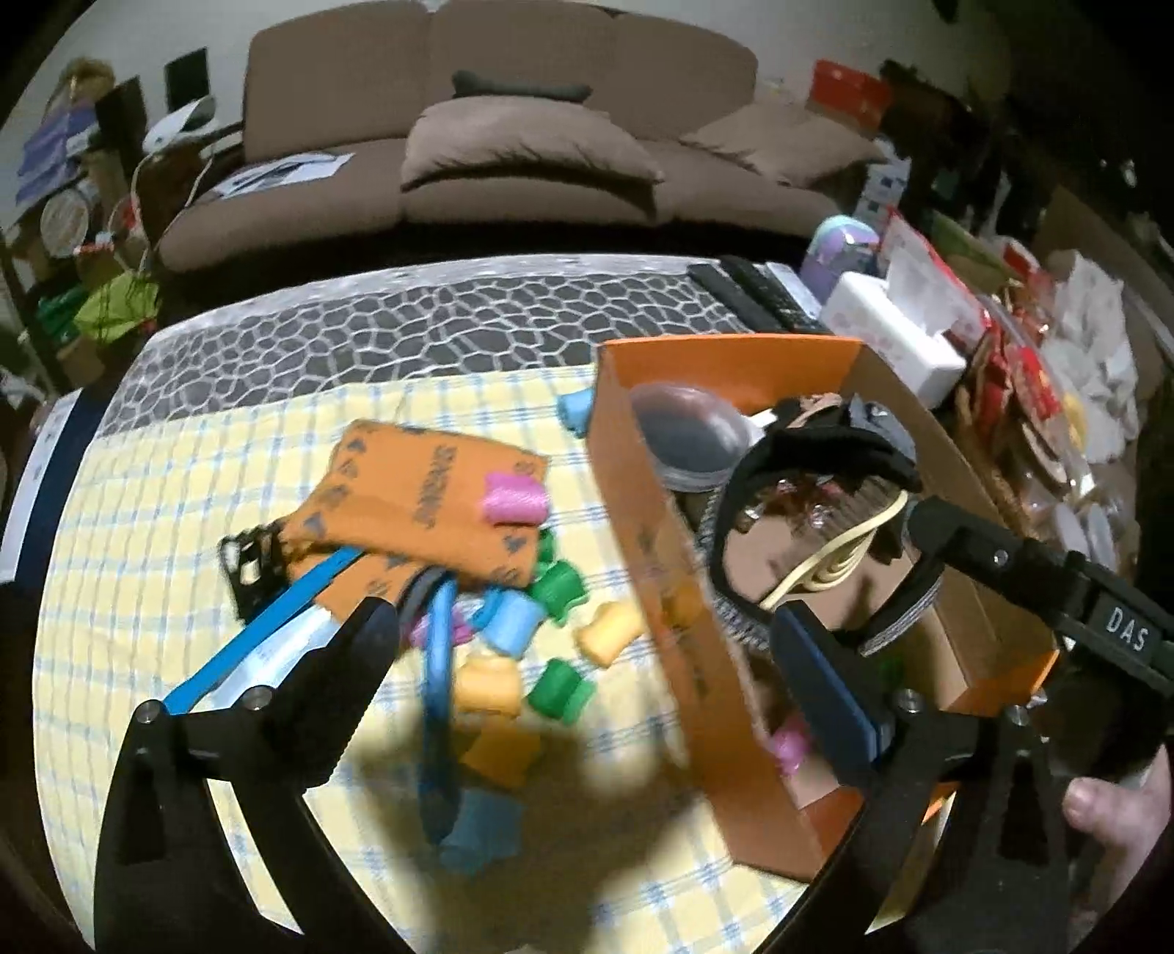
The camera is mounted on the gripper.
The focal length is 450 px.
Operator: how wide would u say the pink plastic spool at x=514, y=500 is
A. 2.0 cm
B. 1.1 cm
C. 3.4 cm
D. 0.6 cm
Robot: C. 3.4 cm
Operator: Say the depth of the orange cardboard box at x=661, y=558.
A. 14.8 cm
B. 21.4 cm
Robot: B. 21.4 cm
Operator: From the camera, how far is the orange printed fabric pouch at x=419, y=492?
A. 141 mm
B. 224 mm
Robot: B. 224 mm
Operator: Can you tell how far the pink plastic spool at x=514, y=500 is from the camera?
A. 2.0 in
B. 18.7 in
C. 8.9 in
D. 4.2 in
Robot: C. 8.9 in
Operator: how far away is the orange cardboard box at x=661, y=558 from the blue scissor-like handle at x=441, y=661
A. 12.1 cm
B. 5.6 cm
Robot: A. 12.1 cm
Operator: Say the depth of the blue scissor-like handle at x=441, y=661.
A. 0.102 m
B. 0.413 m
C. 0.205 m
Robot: C. 0.205 m
